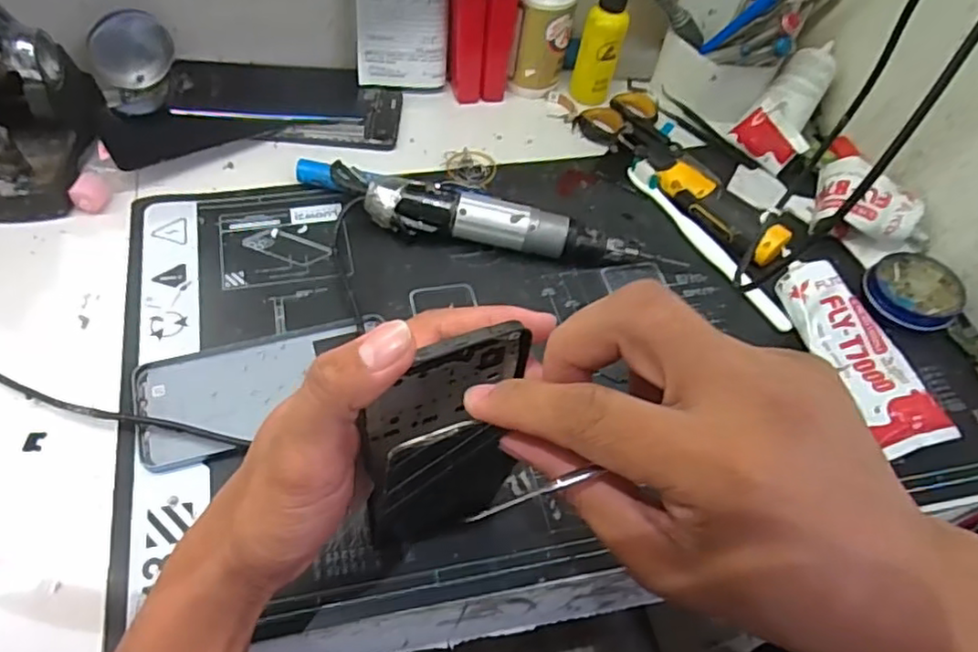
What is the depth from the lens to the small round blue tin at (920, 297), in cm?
46.8
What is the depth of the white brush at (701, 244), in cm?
49.5
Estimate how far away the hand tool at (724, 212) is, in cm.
50.4
